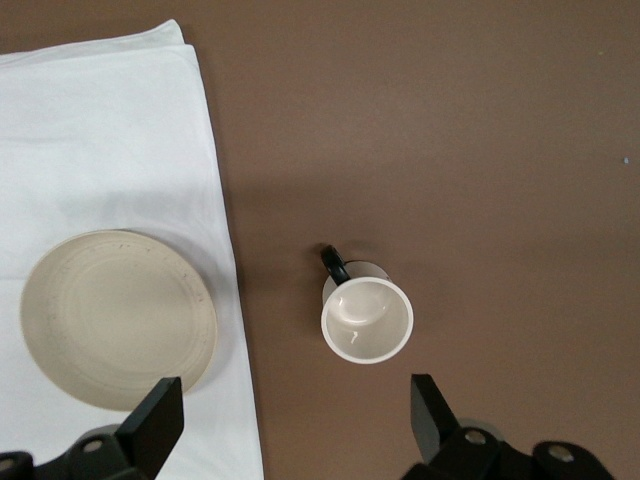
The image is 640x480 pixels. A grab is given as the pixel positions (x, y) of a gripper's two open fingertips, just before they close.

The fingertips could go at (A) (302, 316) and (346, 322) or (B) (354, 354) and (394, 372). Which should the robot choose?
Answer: A

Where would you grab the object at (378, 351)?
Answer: [[380, 309], [423, 306]]

